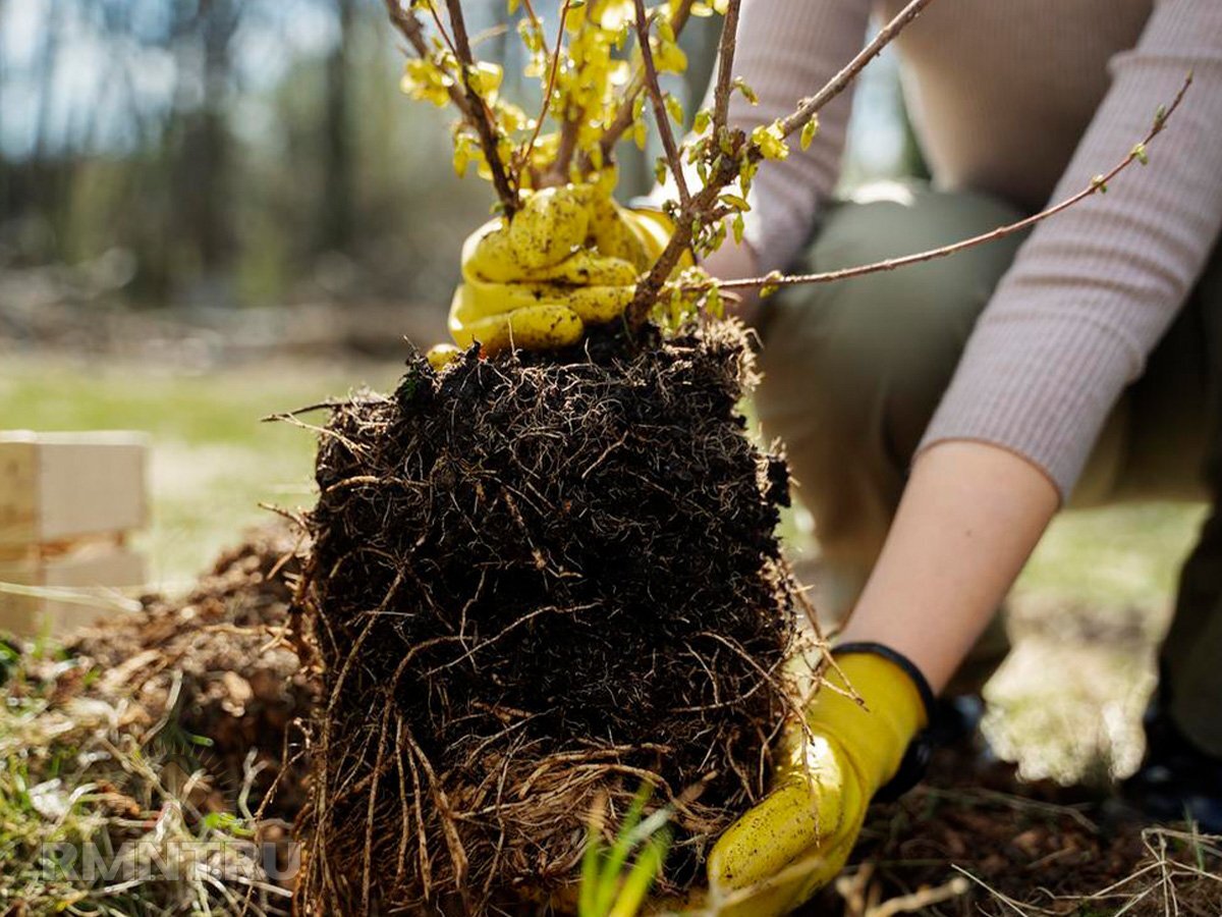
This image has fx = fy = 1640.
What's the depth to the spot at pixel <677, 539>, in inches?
about 29.5 in
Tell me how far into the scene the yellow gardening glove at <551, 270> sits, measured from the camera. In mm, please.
about 809 mm
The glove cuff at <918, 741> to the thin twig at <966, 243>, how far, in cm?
about 26.3 cm
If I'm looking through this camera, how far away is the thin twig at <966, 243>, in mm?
about 743 mm
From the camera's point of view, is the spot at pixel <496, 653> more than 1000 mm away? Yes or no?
no
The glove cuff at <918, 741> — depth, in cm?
about 84.1 cm
